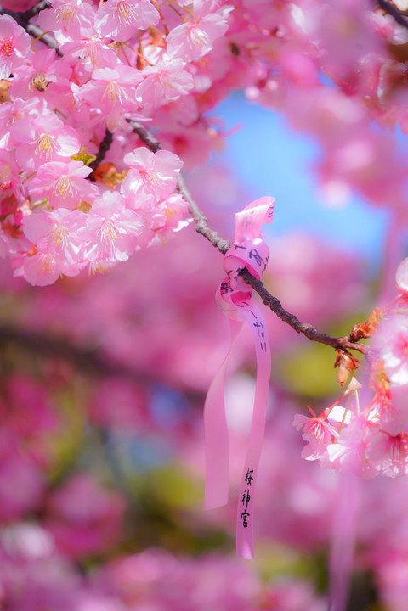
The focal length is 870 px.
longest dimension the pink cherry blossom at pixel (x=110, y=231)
35 mm.
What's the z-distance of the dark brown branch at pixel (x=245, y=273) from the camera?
397 mm.
